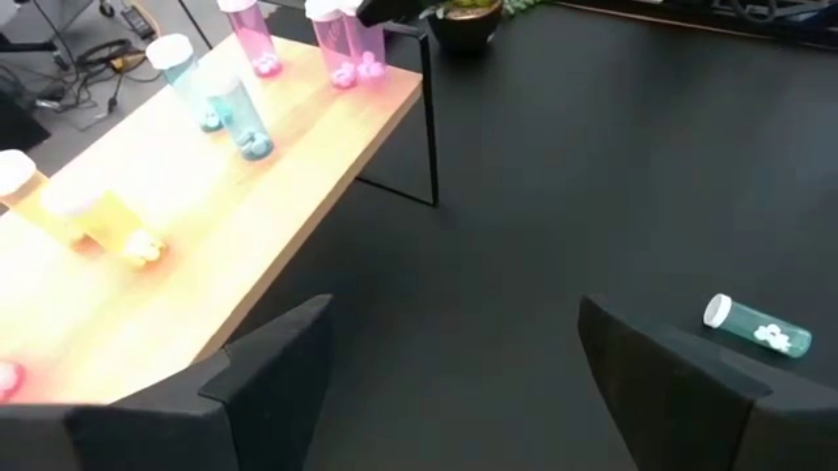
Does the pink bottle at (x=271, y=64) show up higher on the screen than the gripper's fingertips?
yes
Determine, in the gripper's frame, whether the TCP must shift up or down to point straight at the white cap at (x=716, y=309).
down
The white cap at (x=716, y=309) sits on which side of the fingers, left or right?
right
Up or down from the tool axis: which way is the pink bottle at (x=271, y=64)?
up
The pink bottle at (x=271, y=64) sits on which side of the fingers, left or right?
left
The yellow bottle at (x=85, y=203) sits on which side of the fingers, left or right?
left
